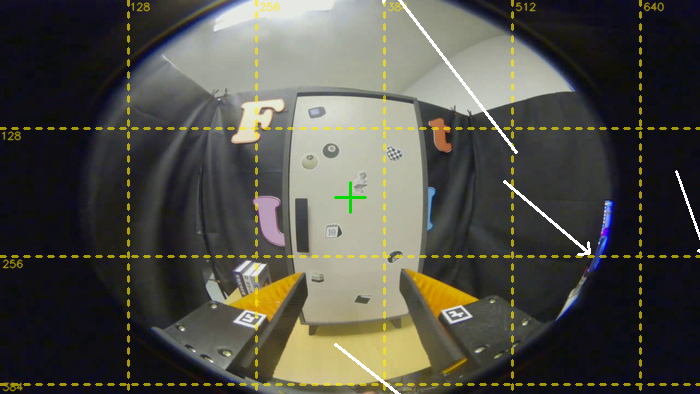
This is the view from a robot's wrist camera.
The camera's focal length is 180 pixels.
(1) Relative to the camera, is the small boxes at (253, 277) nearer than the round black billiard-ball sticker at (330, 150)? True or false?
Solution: false
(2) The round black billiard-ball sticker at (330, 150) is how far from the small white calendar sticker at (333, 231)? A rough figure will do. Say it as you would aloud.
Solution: twenty-four centimetres
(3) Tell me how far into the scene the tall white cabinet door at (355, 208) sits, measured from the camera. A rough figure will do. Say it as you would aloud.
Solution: forty-six centimetres
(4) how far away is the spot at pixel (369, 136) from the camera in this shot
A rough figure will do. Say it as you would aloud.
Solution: forty-five centimetres
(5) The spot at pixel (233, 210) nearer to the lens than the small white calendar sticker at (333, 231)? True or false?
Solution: false
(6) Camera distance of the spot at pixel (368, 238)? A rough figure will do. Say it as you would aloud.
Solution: forty-seven centimetres
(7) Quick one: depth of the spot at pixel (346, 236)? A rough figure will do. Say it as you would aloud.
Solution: forty-six centimetres
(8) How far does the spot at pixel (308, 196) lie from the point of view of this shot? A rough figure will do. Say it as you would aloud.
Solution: forty-four centimetres
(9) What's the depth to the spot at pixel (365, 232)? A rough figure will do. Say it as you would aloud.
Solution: forty-seven centimetres
